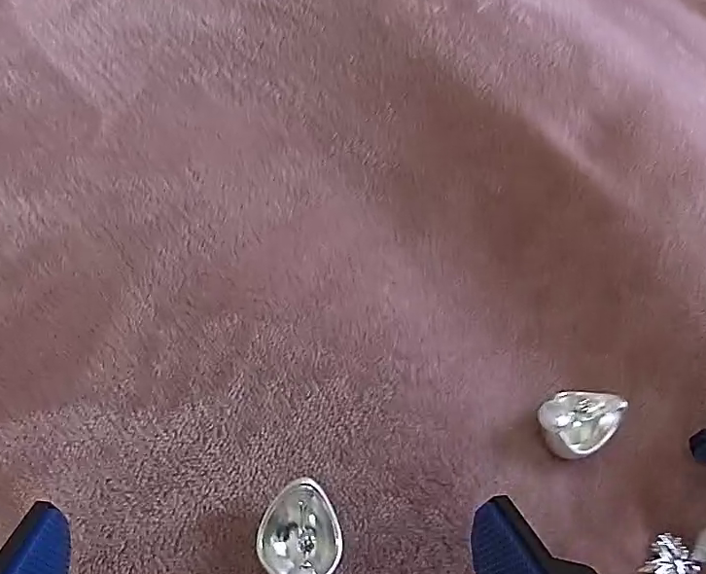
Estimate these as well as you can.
How do the point at x=470, y=390 and the point at x=543, y=157 compare, which is closer to the camera? Answer: The point at x=470, y=390.
Distance, the point at x=470, y=390 to the point at x=586, y=55? Answer: 134 mm.
How far is the point at x=258, y=521 from me, looking through this camera? Answer: 130 mm.
If I'm looking through this camera, how far away is the point at x=232, y=121? Answer: 181 mm.
please estimate depth for the point at x=277, y=537 Answer: 126 mm.
From this vantage point, how far off is the point at x=21, y=135? Answer: 173 mm.
